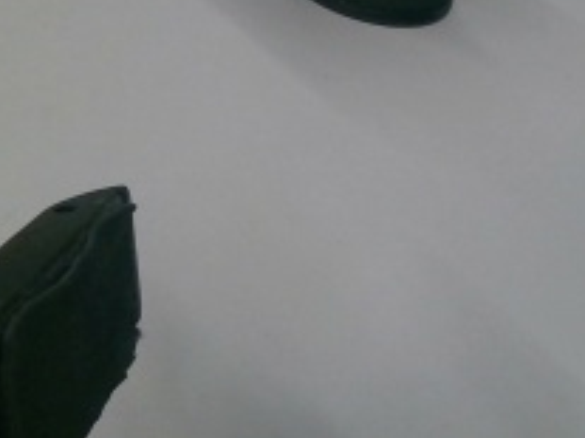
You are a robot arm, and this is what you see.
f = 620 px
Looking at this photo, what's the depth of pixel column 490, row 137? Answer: 21.9 centimetres
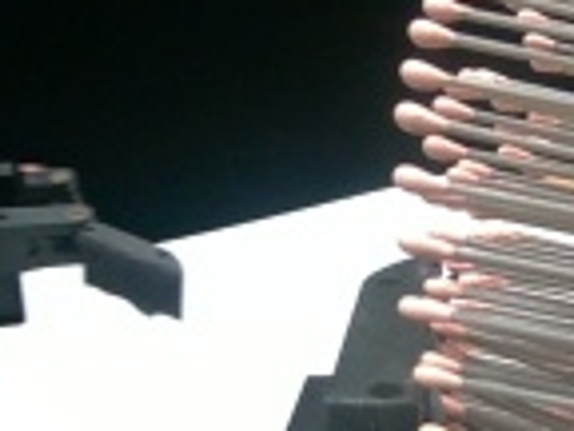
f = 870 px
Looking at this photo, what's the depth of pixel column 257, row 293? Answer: 51.1 centimetres
